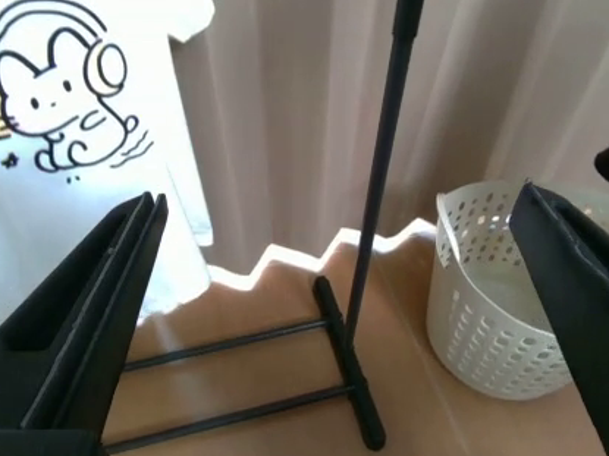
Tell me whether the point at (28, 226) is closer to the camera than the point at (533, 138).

yes

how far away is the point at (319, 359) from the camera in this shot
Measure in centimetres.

about 106.6 centimeters

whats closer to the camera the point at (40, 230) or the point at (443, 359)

the point at (40, 230)

